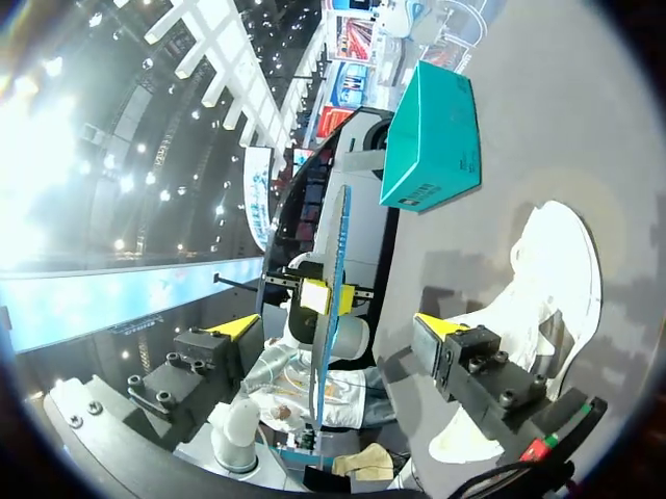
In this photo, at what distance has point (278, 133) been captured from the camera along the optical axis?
667.8 cm

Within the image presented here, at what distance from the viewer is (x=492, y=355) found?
6.0 centimetres

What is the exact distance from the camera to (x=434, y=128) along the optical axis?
353 mm

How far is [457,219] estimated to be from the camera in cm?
44.1

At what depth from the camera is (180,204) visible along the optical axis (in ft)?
15.285

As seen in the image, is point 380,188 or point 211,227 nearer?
point 380,188

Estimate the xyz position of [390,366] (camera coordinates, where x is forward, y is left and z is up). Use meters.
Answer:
(0.650, -0.182, -0.435)

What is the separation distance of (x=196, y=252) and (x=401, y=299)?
20.758ft

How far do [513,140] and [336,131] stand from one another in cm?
285.5

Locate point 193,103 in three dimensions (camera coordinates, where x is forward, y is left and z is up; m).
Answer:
(4.104, 3.856, 3.634)

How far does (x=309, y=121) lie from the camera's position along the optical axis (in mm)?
6720

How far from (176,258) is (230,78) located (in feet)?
17.952

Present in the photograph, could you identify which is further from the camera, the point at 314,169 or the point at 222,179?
the point at 222,179

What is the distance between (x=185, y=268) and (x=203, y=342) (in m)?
6.406

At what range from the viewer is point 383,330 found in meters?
0.857

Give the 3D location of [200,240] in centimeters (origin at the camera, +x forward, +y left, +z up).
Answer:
(549.3, 395.4, -3.4)

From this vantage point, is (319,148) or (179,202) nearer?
(319,148)

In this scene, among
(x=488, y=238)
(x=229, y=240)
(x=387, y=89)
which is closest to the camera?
(x=488, y=238)

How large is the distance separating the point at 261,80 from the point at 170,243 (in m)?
6.114

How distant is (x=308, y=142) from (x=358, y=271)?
5.509 meters

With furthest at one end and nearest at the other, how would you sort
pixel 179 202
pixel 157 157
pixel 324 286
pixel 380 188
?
1. pixel 179 202
2. pixel 157 157
3. pixel 380 188
4. pixel 324 286

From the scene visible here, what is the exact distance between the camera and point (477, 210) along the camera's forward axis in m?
0.363

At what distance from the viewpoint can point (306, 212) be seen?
2776mm
